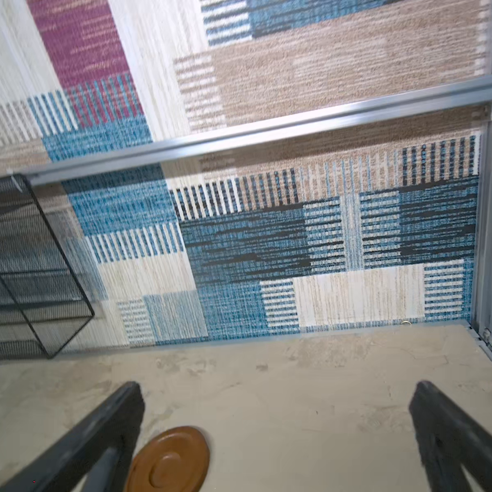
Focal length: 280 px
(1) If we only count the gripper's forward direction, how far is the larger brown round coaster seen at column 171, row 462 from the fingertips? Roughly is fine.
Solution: About 15 centimeters along the axis.
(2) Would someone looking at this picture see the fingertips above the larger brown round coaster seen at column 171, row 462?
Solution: Yes.
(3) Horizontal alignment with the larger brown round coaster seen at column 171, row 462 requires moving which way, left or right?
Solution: I'm going with left.
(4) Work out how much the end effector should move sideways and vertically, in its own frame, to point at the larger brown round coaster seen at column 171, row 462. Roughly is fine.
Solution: Move the gripper 14 centimeters left and 33 centimeters down.
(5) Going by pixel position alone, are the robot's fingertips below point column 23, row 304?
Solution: Yes.
